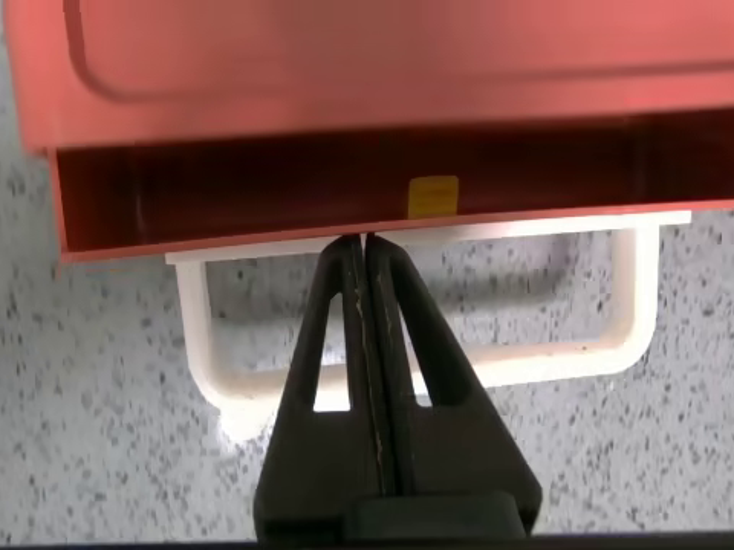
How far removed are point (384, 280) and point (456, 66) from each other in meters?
0.052

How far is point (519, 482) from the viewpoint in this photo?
0.068 metres

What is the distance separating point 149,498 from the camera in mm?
187

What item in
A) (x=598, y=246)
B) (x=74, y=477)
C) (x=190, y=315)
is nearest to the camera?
(x=190, y=315)

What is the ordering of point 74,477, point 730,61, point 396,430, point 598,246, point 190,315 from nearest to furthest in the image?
point 396,430
point 730,61
point 190,315
point 74,477
point 598,246

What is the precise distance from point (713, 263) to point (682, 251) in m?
0.016

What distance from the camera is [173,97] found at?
99mm

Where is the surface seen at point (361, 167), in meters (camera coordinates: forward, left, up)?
(0.170, 0.002, 0.037)

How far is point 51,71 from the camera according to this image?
93 millimetres

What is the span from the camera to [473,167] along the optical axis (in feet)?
0.580

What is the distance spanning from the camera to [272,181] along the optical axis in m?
0.165

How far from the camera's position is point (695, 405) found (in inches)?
9.01

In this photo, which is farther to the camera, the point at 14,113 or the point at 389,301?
the point at 14,113

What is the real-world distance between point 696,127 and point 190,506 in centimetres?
22.7

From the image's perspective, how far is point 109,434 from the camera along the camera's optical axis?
18.1 cm

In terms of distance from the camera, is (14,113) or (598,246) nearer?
(14,113)

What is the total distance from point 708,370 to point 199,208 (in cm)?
22.5

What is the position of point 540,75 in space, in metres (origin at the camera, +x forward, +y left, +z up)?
(0.117, -0.040, 0.046)

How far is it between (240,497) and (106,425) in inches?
2.37

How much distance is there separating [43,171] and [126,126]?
0.311 feet

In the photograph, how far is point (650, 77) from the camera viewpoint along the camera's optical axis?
4.75 inches

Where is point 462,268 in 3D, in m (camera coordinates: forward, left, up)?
(0.200, -0.037, 0.003)

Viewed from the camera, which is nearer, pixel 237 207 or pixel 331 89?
pixel 331 89
